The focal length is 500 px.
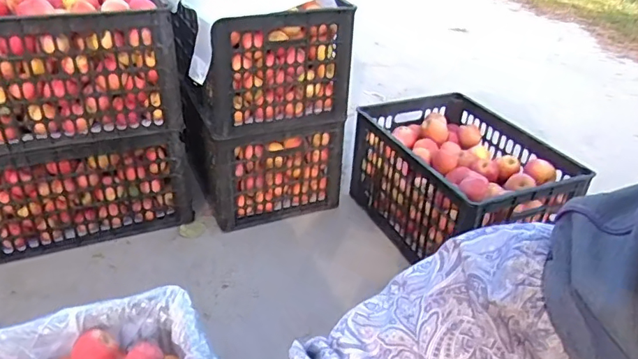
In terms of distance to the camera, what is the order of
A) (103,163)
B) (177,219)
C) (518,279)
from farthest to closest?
(177,219) > (103,163) > (518,279)

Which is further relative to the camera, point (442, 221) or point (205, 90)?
point (205, 90)

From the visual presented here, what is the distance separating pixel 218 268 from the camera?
47.03 inches

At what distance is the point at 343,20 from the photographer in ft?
3.764

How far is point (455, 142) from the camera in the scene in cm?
136.4

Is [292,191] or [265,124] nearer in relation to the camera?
[265,124]

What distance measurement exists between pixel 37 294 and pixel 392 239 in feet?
2.760

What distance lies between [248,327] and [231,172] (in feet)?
1.219

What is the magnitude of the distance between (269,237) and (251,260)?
0.101 m

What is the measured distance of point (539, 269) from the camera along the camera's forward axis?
335 millimetres

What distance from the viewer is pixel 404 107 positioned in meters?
1.427

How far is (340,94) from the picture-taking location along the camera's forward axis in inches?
49.23

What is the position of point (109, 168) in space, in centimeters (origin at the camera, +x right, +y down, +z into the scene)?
(-48.9, -2.5, 118.0)

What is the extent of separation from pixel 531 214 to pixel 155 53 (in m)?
0.866

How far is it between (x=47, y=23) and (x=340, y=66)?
2.045ft

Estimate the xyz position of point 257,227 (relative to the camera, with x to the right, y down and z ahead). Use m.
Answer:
(-0.162, 0.126, 1.323)

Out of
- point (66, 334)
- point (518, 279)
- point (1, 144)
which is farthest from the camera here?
point (1, 144)

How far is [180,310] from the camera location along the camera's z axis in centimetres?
71.0

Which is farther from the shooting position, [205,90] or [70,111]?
[205,90]

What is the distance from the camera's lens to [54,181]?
1141mm

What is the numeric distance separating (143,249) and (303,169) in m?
0.446

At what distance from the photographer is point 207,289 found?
1135mm

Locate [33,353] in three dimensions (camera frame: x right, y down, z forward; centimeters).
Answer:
(-38.1, 23.2, 67.2)
